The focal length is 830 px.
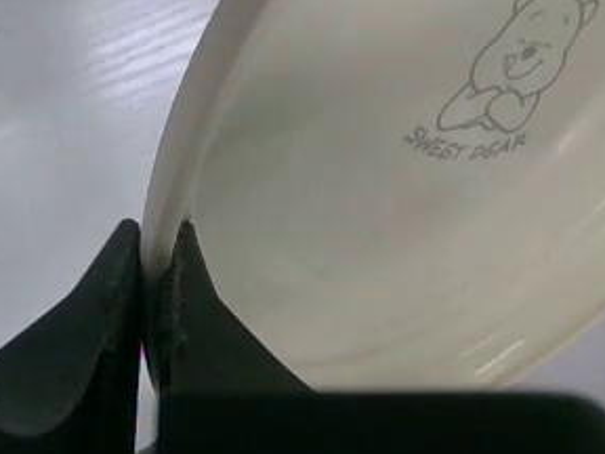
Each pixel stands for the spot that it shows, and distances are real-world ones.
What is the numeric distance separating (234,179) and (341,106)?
0.03 meters

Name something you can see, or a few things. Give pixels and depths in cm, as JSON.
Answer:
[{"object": "cream-white plate", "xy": [526, 47], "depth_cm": 18.2}]

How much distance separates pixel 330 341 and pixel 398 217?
0.121 ft

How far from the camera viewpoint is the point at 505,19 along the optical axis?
0.562 ft

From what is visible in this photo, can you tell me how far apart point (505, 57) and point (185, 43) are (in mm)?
187

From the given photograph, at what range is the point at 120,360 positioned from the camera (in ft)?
0.28

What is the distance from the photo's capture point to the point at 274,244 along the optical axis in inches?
7.05

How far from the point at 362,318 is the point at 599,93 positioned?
8.2 centimetres

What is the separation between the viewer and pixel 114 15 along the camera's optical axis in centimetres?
31.3

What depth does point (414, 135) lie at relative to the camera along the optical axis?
182 mm

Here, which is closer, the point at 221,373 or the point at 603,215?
the point at 221,373

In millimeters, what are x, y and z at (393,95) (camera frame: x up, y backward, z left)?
(27, -168, -18)

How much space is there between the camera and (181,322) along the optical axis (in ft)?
0.32

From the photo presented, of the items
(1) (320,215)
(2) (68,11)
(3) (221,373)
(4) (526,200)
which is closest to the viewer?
(3) (221,373)

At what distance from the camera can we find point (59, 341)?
0.09 metres

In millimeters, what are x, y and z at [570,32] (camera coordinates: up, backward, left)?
(43, -188, -59)

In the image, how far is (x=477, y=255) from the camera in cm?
23.4

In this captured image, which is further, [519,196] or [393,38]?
[519,196]
